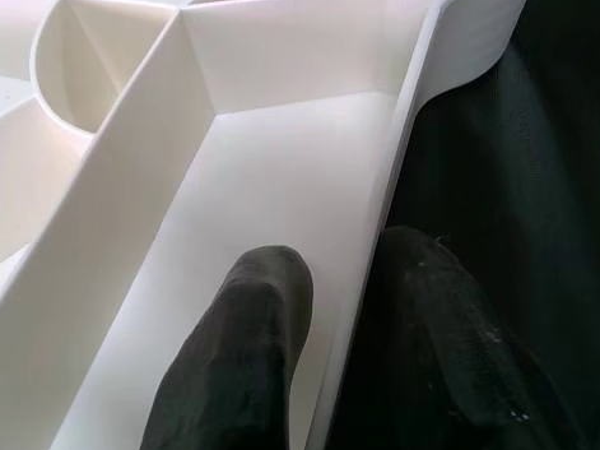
how far the point at (340, 55) from the point at (45, 286)
(A) 246 millimetres (B) 407 millimetres (C) 90 millimetres (D) 149 millimetres
Answer:
C
how far the point at (219, 125) from the point at (140, 360)
(A) 123 millimetres (B) 48 millimetres (C) 77 millimetres
Answer:
C
how far the point at (195, 281) from the point at (329, 376)
(A) 33 millimetres (B) 62 millimetres
Answer:
B
Estimate the distance between the camera and the point at (340, 55).
(A) 230 millimetres (B) 390 millimetres (C) 135 millimetres (D) 80 millimetres
Answer:
C
Distance from camera: which is greater, the point at (539, 79) or the point at (195, 281)?
(A) the point at (539, 79) (B) the point at (195, 281)
Answer:
A
Say the depth of the point at (329, 376).
(A) 16 millimetres (B) 36 millimetres (C) 168 millimetres (D) 77 millimetres
Answer:
D
